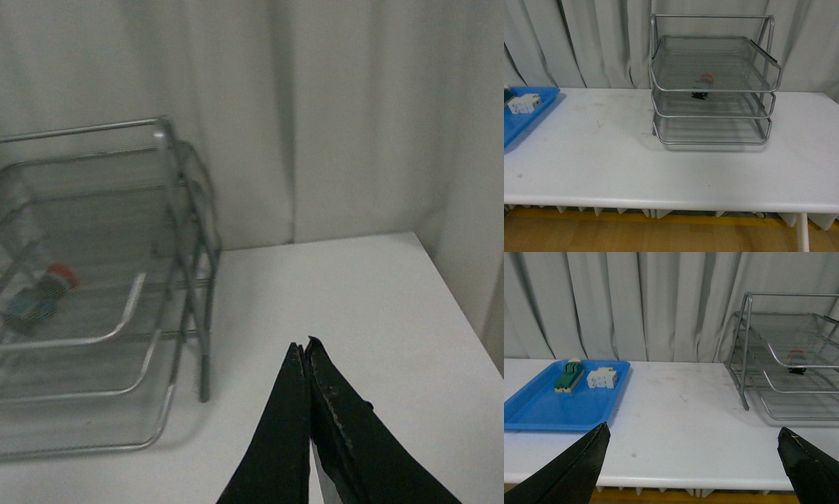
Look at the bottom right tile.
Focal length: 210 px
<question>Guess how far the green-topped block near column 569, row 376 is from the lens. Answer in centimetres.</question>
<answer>Approximately 60.7cm.</answer>
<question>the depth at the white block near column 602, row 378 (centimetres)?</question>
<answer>Depth: 58.7cm.</answer>
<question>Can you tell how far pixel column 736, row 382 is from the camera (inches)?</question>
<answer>Roughly 24.8in.</answer>
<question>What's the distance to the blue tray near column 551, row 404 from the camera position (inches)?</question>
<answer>About 21.4in from the camera.</answer>
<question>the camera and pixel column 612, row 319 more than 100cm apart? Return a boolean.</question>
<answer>False</answer>
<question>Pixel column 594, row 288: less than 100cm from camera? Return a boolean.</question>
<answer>True</answer>
